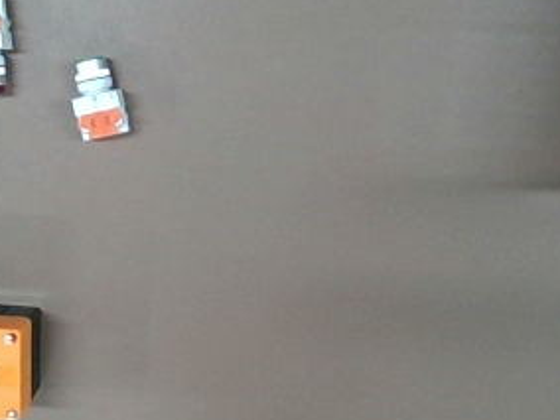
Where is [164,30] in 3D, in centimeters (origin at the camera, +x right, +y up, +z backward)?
(-9.3, 14.4, -60.6)

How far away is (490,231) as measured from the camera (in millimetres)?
648

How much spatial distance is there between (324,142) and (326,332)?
0.528 ft

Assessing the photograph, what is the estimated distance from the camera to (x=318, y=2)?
1.997 feet

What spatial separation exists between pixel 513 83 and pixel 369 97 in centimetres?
11.5

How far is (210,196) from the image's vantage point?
631 mm

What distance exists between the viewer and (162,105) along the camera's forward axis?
0.616 meters

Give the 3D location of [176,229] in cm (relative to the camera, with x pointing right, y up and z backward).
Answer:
(-8.7, -1.6, -63.5)

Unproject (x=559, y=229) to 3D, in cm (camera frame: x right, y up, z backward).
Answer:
(22.8, -1.6, -65.1)

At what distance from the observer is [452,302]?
0.657 m

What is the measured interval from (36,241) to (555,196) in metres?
0.431

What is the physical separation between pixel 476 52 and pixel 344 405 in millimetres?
315

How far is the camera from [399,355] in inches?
26.11

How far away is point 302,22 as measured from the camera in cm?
61.1

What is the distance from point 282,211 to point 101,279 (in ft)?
0.536

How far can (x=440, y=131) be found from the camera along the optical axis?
0.632 metres

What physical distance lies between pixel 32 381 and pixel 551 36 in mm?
512

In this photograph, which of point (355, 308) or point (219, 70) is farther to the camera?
point (355, 308)

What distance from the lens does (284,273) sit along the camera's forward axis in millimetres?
646
